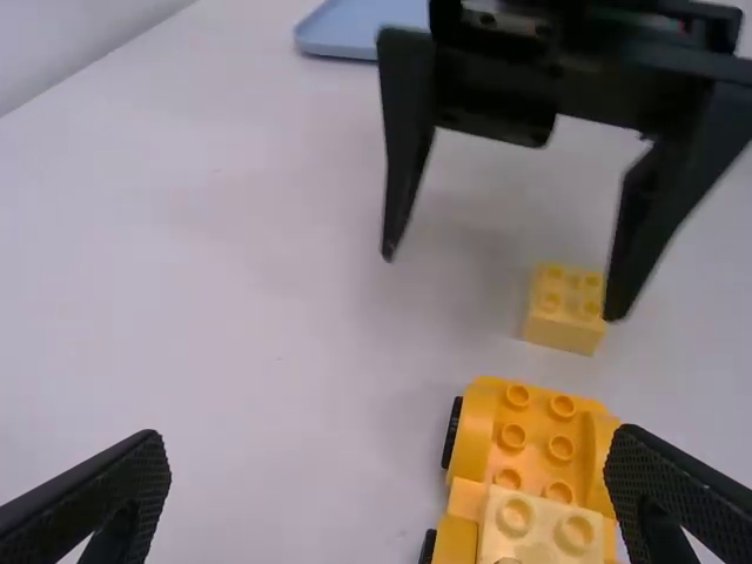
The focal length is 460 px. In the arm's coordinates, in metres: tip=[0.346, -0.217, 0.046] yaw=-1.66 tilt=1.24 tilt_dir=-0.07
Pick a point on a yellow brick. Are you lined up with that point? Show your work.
Yellow brick: at (565, 308)
Spot straight below the gripper: (404, 561)
Offset right in the picture ≈ 0.075 m
Offset up in the picture ≈ 0.092 m
Picture right, in the arm's axes = (cos(yaw), sin(yaw)) = (cos(-1.66), sin(-1.66)) = (-0.089, -0.996)
Picture up, in the arm's axes = (-sin(yaw), cos(yaw)) = (0.996, -0.089)
Move = offset right × picture right + offset up × picture up = 0.075 × (-0.089, -0.996) + 0.092 × (0.996, -0.089) = (0.085, -0.083) m
Target = tip + move = (0.346, -0.217) + (0.085, -0.083) = (0.431, -0.300) m
Length of the move = √(0.085² + (-0.083)²) = 0.119 m
Lined up (within 0.02 m)? 0.119 ≥ 0.02, so no
